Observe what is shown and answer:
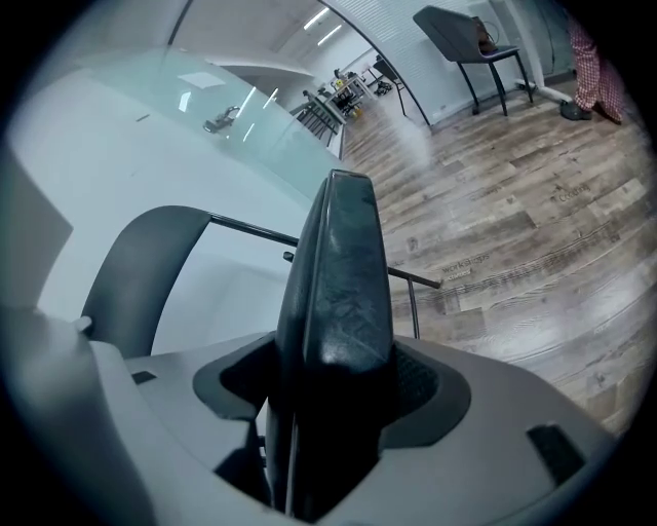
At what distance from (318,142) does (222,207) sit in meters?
1.093

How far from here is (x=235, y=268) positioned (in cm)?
52.5

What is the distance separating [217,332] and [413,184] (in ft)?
4.046

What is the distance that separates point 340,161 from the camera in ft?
4.531

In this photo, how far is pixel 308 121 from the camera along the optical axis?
2354mm

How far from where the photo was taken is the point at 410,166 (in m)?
0.948

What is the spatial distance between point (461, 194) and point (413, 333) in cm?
69.6

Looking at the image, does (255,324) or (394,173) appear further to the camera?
(394,173)

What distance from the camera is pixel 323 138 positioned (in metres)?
2.423

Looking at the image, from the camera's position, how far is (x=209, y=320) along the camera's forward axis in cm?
40.5

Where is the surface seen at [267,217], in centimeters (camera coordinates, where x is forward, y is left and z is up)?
(70.0, 29.9, 20.2)

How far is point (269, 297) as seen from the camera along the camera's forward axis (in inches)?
23.15

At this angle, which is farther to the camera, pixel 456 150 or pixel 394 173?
pixel 394 173

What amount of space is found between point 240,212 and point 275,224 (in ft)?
0.575

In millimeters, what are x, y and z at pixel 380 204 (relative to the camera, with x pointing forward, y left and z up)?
(1012, -349, 377)

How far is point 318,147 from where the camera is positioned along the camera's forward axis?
1.146 meters
